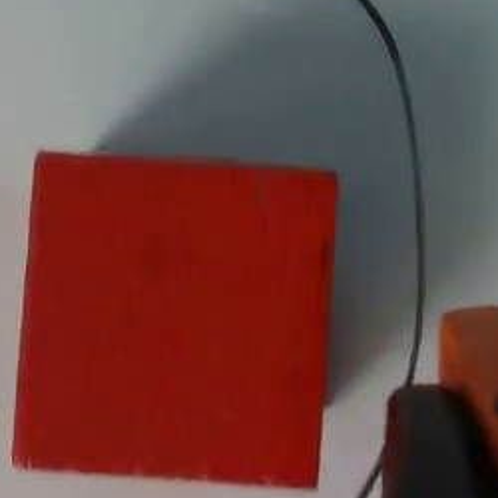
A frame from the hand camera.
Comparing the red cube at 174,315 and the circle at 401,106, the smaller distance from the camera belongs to the red cube.
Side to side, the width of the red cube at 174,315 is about 5 cm.
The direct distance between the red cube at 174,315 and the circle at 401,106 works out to 8 cm.
